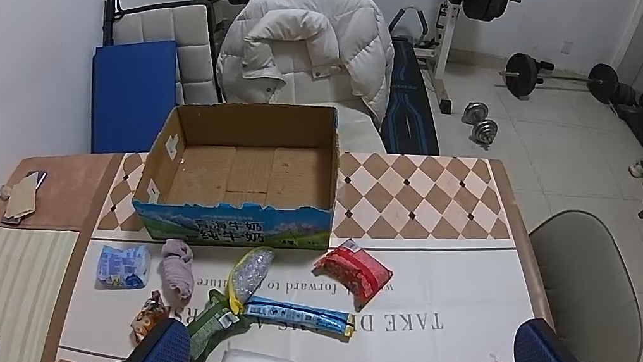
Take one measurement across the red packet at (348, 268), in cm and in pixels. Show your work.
Physical size: about 10.9 cm
Edge pixels: (328, 251), (377, 294)
Apparent size = sqrt((377 - 328)^2 + (294 - 251)^2) = 65 px
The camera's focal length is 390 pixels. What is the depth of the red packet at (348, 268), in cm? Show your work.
Distance from the camera = focal length * physical size / apparent size = 390 * 10.9 / 65 = 65.4 cm
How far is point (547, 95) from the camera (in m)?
2.459
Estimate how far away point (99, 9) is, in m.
1.016
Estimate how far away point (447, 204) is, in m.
0.774
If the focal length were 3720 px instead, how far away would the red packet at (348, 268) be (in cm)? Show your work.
Distance from the camera = focal length * physical size / apparent size = 3720 * 10.9 / 65 = 623.8 cm
